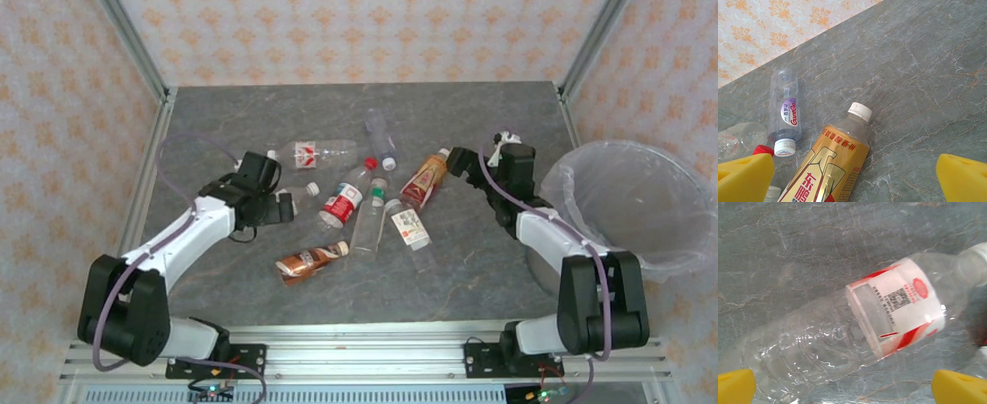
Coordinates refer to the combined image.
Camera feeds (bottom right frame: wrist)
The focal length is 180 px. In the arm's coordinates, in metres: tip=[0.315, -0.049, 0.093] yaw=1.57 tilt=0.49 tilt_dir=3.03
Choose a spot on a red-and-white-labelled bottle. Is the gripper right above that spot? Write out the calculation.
Red-and-white-labelled bottle: at (897, 311)
Spot straight below the gripper: (839, 349)
Offset right in the picture ≈ 0.035 m
Offset up in the picture ≈ 0.035 m
Picture right, in the arm's axes = (cos(yaw), sin(yaw)) = (cos(1.57), sin(1.57)) = (0.001, 1.000)
Picture up, in the arm's axes = (-sin(yaw), cos(yaw)) = (-1.000, 0.001)
Move = offset right · picture right + offset up · picture up = 0.035 · (0.001, 1.000) + 0.035 · (-1.000, 0.001) = (-0.035, 0.035) m
Target = tip + move = (0.315, -0.049) + (-0.035, 0.035) = (0.280, -0.014) m
Distance to move = √((-0.035)² + 0.035²) = 0.049 m
Lined up (within 0.02 m)? 0.049 ≥ 0.02, so no
